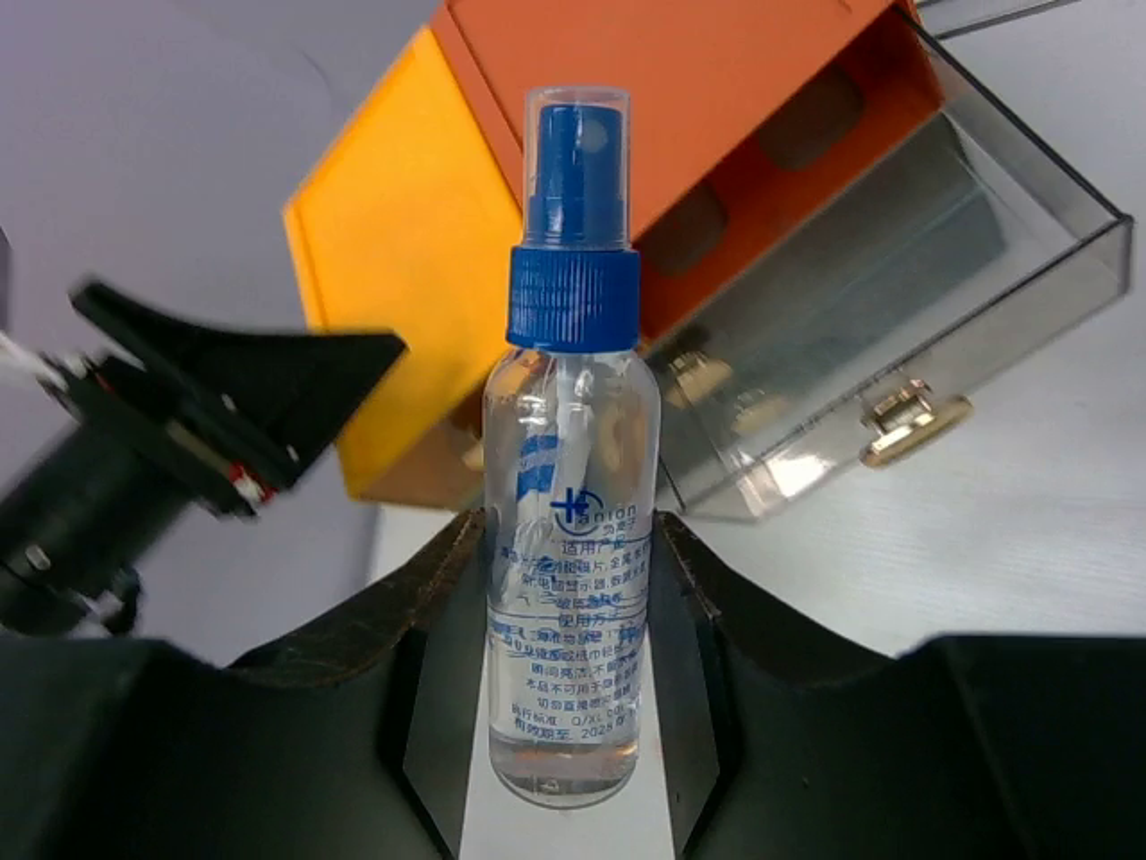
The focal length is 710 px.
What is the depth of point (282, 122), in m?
0.681
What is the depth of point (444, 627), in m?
0.094
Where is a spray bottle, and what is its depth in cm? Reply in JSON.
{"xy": [570, 448], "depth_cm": 11.9}
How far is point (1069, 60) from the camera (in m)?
0.409
